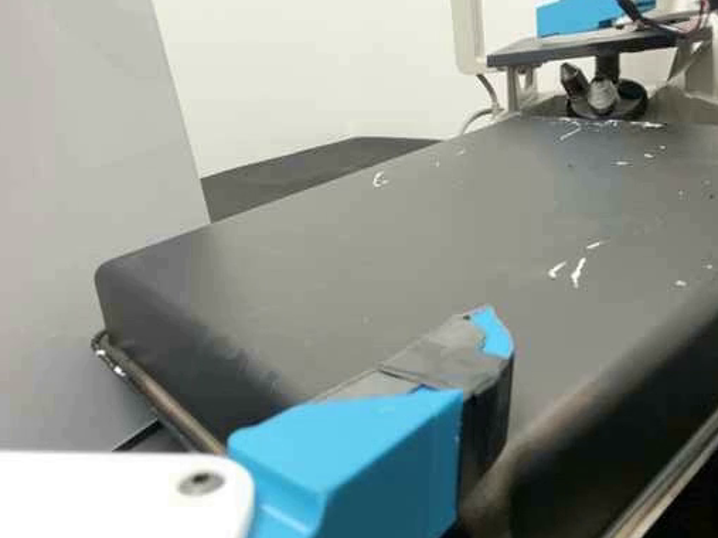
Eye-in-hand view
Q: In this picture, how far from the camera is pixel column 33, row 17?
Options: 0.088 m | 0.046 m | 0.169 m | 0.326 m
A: 0.326 m
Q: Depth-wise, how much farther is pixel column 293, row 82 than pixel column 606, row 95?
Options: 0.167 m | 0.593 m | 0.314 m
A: 0.593 m
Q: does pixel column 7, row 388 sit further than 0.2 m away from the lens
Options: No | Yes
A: Yes
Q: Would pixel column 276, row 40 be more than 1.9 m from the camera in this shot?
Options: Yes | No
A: No
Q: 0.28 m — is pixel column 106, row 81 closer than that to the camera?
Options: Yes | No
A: No
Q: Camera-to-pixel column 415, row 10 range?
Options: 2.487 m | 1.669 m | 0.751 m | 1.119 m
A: 1.119 m
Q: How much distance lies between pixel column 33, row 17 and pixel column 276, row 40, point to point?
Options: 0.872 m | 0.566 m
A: 0.872 m
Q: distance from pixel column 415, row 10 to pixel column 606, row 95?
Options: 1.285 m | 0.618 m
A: 0.618 m
